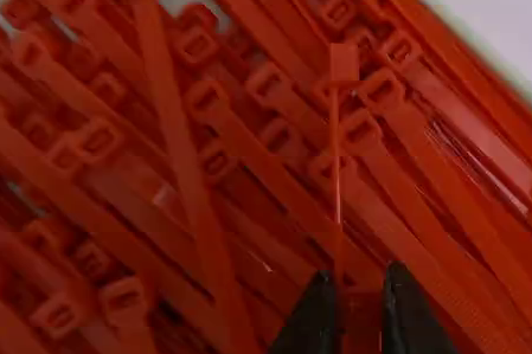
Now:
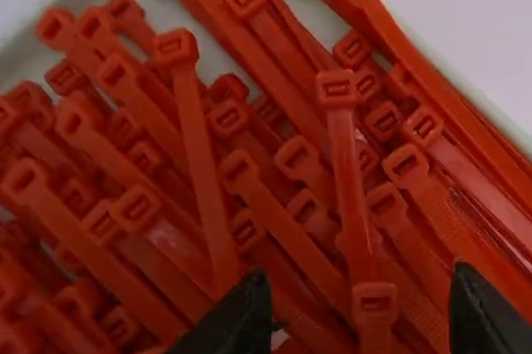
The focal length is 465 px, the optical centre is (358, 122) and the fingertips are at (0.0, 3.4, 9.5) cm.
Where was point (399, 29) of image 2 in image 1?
out of view
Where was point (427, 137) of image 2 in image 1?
[403, 63]
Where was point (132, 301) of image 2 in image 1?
[104, 236]
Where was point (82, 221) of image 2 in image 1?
[46, 155]
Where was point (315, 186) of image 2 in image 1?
[289, 114]
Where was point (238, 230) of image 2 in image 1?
[210, 159]
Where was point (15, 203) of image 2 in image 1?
out of view
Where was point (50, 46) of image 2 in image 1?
out of view
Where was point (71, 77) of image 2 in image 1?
[27, 9]
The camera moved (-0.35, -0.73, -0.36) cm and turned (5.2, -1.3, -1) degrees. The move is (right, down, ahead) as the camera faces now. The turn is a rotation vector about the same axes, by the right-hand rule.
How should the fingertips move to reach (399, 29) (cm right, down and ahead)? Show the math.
Same point in image 1: out of view, so can't triangulate
Depth ≈ 11.7 cm
Right of the camera = (x − centre x) × depth / focal length = (399 − 358) × 11.7 / 465 = 1.0 cm
Down from the camera = (y − centre y) × depth / focal length = (29 − 122) × 11.7 / 465 = -2.3 cm
From the fingertips = (right, down, depth) − fingertips = (1.0, -2.3, 11.7) − (0.0, 3.4, 9.5) = (1.0, -5.7, 2.2) cm
Between the fingers? no
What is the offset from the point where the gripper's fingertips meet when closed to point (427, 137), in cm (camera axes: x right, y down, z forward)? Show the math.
Same point in image 1: (403, 63)
Lens distortion: small
Without the rotation = (403, 63) rotated by (-5.2, 1.3, 1) degrees = (414, 106)
Shift in y = 106 − 137 = -31 px
Pixels from centre = 106 − 122 = -16 px
Depth = (focal length × move down − pixels from centre × move ahead) / shift = (465 × (-0.73) − (-16) × (-0.36)) / (-31) = (-339.45 − 5.76) / (-31) = -345.21 / (-31) = 11.1 cm
Right of the camera = (x − centre x) × depth / focal length = (427 − 358) × 11.1 / 465 = 1.6 cm
Down from the camera = (y − centre y) × depth / focal length = (137 − 122) × 11.1 / 465 = 0.4 cm
From the fingertips = (right, down, depth) − fingertips = (1.6, 0.4, 11.1) − (0.0, 3.4, 9.5) = (1.6, -3.0, 1.6) cm
Between the fingers? no
